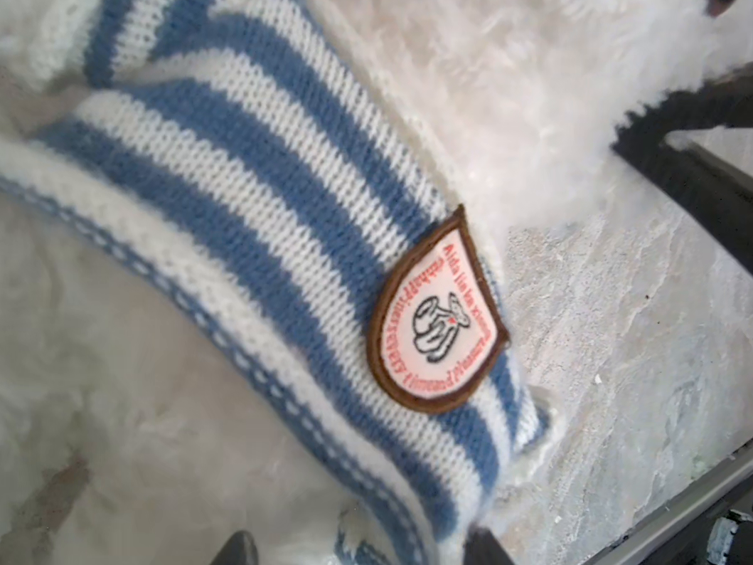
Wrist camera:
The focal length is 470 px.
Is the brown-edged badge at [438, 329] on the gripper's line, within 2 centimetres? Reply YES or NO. NO
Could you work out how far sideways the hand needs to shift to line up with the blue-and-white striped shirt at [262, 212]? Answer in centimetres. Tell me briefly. Just about 1.7 centimetres to the left.
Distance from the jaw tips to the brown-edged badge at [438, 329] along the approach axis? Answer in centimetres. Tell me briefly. 2.5 centimetres along the approach axis.
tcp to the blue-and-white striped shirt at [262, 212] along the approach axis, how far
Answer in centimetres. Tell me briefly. 2.2 centimetres along the approach axis.
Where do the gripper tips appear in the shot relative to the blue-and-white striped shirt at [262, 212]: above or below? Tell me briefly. In the shot, the gripper tips are below the blue-and-white striped shirt at [262, 212].
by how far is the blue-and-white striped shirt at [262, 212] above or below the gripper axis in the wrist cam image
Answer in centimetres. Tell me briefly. I'd say 5.9 centimetres up.
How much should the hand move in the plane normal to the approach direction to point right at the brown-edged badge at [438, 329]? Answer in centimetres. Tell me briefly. You'd move 1.8 centimetres to the right and 3.3 centimetres up.
